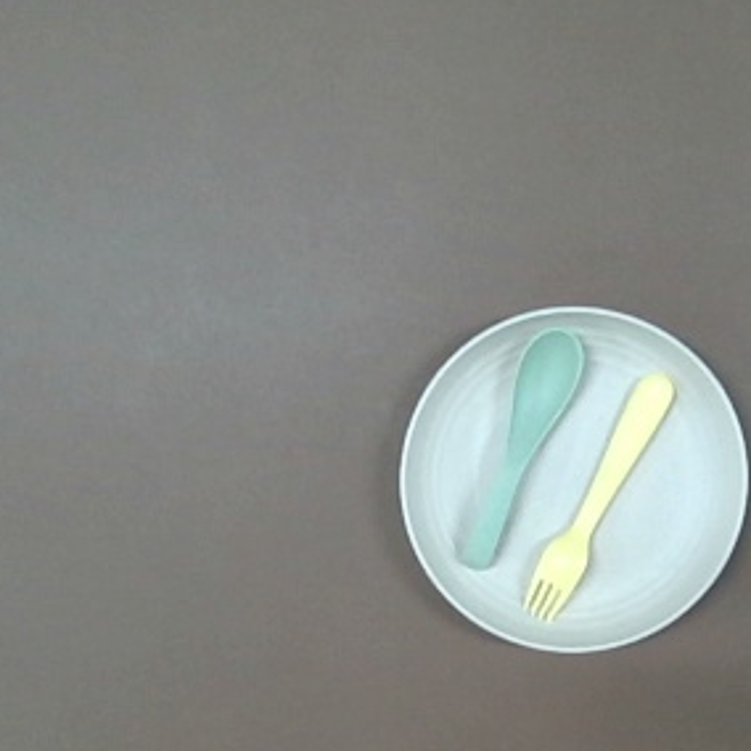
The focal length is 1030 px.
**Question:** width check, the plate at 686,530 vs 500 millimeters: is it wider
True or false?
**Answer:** False

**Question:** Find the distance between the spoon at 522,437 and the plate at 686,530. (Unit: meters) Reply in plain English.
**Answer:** From the spoon at 522,437 to the plate at 686,530 it is 0.113 meters.

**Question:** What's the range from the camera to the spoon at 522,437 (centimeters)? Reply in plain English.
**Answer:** From the lens, the spoon at 522,437 is about 60.0 centimeters away.

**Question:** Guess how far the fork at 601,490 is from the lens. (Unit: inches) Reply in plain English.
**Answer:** Along the camera's viewing axis, the fork at 601,490 is 23.9 inches out.

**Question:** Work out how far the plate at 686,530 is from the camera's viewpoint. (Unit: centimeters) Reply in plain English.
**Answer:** The camera is separated from the plate at 686,530 by 61.1 centimeters.

